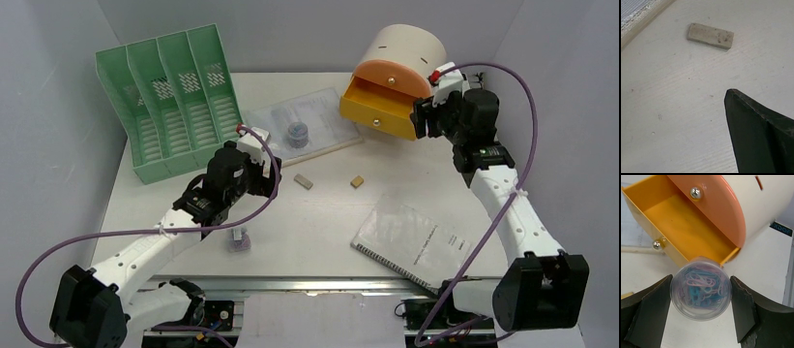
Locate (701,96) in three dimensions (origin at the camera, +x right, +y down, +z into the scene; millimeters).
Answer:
(-7, 12, 301)

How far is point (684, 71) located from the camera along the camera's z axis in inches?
11.87

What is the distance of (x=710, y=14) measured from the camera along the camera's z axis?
0.317 m

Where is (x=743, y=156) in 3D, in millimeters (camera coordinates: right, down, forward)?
(16, 33, 124)

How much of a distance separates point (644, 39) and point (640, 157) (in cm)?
14.0

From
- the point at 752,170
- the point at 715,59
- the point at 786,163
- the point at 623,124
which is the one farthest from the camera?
the point at 715,59

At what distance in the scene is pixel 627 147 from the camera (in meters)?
0.279

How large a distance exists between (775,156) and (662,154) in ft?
0.711

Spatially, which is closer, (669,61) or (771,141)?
(771,141)

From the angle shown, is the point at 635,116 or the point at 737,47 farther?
the point at 737,47

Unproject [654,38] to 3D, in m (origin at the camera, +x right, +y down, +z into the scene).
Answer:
(-0.065, -0.059, 0.301)

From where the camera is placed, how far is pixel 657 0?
297 millimetres

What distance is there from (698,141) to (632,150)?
76 millimetres

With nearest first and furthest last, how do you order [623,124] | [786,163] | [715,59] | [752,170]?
[786,163]
[752,170]
[623,124]
[715,59]

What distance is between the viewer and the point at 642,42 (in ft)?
0.975

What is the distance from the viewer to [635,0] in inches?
11.53

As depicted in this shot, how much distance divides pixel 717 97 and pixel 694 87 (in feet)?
0.099

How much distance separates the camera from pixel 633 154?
27.9 cm

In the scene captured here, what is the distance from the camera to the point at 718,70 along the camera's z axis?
309 millimetres

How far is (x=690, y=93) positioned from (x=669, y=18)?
0.098 m

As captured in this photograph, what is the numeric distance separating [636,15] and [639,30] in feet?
0.061

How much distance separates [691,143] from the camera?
0.959 feet

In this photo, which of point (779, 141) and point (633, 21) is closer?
point (779, 141)
